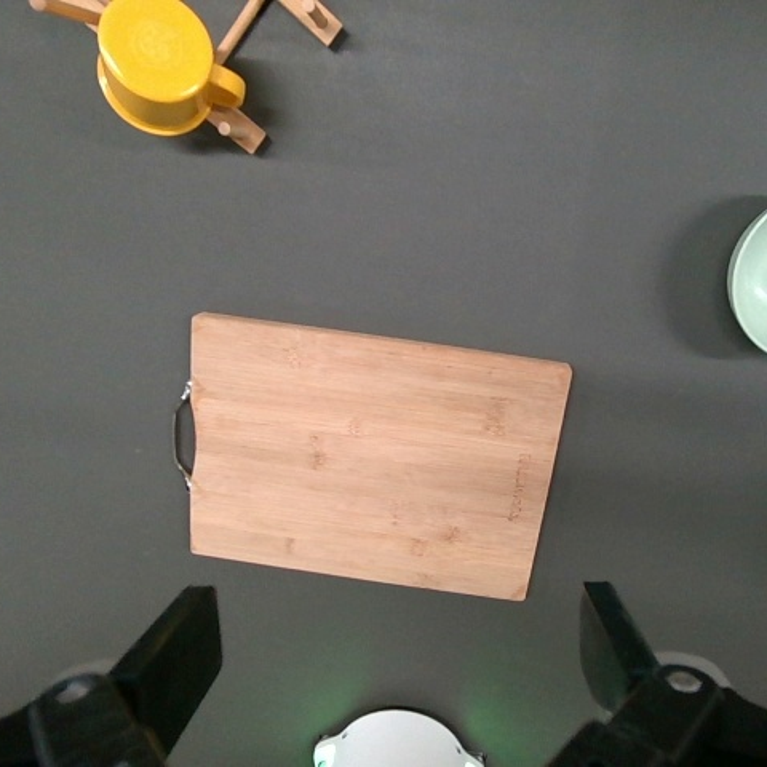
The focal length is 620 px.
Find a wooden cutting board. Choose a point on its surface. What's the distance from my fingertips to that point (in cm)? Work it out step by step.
Where the fingertips would meet: at (402, 624), depth ≈ 16.4 cm
Wooden cutting board: at (360, 456), depth ≈ 56.6 cm
Forward = object depth − fingertip depth = 56.6 − 16.4 = 40.2 cm
Right of the fingertips ≈ -6.3 cm
Down from the fingertips ≈ -0.2 cm
Total distance = √(forward² + right² + down²) = √(40.2² + (-6.3)² + (-0.2)²) = 40.7 cm
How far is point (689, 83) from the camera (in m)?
0.477
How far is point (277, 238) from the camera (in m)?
0.524
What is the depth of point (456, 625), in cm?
62.7
